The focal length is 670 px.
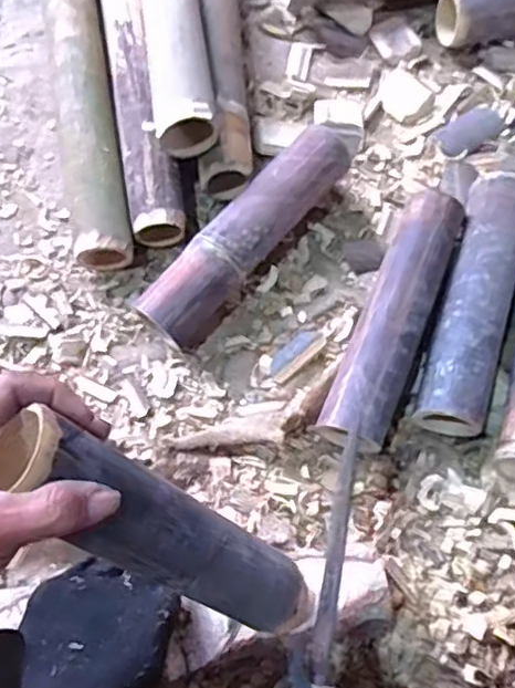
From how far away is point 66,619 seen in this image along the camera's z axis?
47.8 centimetres

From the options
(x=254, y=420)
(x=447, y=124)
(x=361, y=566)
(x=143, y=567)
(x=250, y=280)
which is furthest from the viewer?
(x=447, y=124)

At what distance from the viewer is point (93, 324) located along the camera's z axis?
64.4 cm

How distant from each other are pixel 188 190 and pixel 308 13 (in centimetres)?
27.6

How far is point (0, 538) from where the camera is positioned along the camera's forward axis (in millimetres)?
315

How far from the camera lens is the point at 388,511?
60.6cm

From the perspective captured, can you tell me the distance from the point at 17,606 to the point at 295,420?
0.272 meters

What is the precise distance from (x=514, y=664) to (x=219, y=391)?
1.136ft

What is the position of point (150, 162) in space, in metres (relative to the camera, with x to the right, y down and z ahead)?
(-0.103, -0.173, 0.644)

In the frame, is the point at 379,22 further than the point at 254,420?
Yes

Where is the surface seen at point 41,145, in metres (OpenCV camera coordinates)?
(-0.231, -0.210, 0.711)

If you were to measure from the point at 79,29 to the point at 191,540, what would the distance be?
551 millimetres

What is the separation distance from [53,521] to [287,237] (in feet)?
1.434

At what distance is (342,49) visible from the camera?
2.591ft

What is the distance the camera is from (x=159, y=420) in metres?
0.615

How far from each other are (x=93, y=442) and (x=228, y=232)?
12.19 inches

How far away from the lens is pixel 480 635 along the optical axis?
0.576 metres

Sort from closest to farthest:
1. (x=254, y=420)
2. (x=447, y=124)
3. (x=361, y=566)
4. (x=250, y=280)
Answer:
(x=361, y=566) → (x=254, y=420) → (x=250, y=280) → (x=447, y=124)

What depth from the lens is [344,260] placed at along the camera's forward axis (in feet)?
2.284

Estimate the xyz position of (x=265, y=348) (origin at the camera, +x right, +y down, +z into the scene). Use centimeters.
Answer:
(0.7, 0.5, 65.4)

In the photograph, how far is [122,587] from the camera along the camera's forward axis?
49.3 centimetres

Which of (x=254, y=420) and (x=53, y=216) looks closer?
(x=254, y=420)
